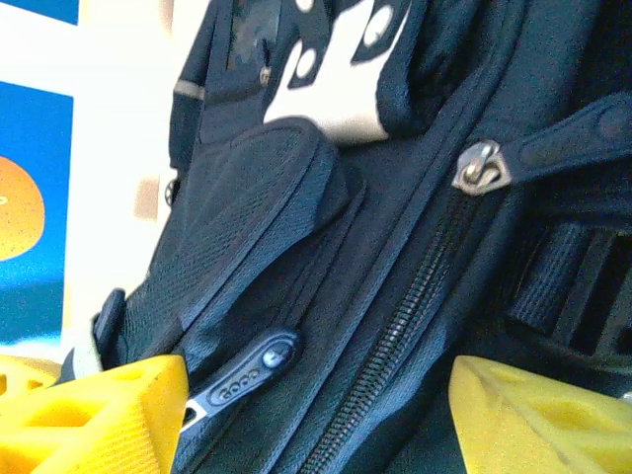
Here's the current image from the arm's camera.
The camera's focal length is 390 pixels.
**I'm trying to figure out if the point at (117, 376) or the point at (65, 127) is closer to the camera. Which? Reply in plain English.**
Checking the point at (117, 376) against the point at (65, 127), the one with less depth is the point at (117, 376).

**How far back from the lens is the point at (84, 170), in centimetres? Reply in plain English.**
The range from the camera to the point at (84, 170) is 63.7 centimeters.

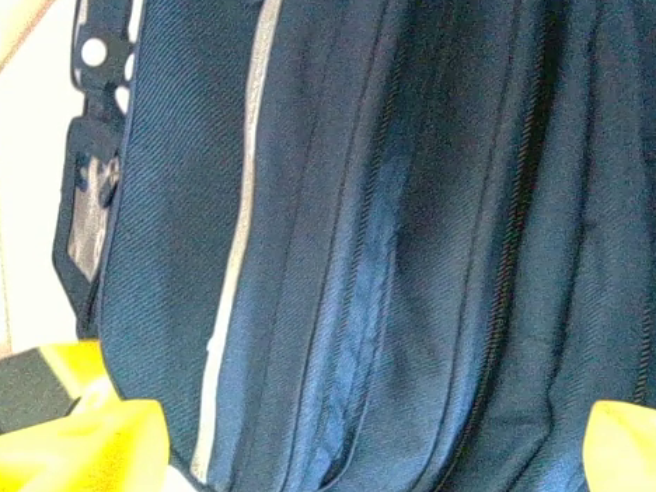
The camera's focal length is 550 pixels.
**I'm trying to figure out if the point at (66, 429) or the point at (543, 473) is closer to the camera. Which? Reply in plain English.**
Checking the point at (66, 429) against the point at (543, 473), the one with less depth is the point at (66, 429).

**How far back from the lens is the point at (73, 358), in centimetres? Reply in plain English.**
The range from the camera to the point at (73, 358) is 28.4 centimeters.

